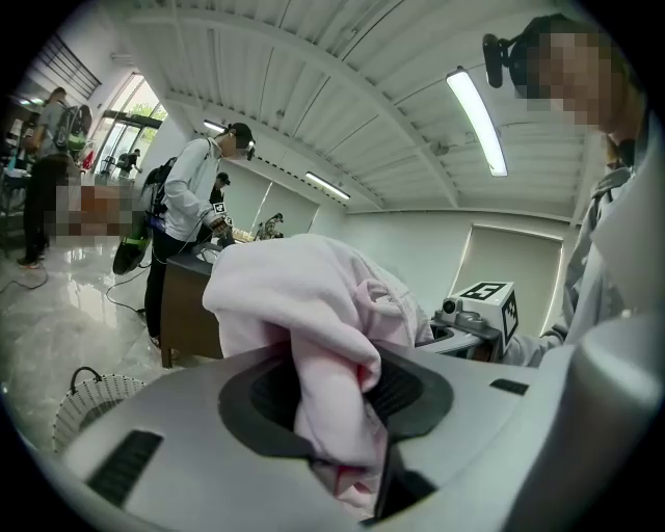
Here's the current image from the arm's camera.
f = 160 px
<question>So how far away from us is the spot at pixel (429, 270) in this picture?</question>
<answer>About 274.2 cm</answer>
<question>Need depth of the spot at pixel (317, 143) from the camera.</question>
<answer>About 246.3 cm</answer>
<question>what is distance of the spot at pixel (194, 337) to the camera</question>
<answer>About 69.5 cm</answer>
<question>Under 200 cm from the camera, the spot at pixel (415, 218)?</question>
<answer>No</answer>
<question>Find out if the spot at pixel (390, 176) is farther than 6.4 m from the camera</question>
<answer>No</answer>
